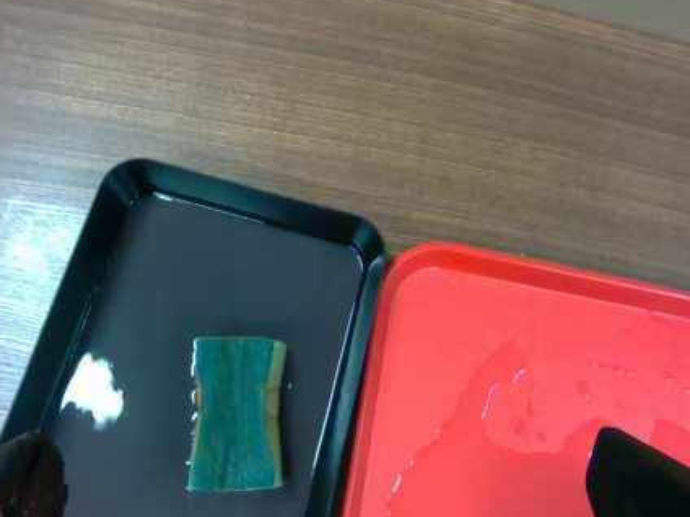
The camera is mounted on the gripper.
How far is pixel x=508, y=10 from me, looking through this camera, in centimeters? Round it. 47 centimeters
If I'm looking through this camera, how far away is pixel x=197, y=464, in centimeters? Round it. 30 centimeters
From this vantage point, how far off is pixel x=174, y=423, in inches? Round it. 13 inches
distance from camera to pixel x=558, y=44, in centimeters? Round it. 47 centimeters
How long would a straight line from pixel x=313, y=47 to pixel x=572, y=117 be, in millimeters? 221 millimeters
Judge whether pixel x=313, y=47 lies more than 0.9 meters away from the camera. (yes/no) no
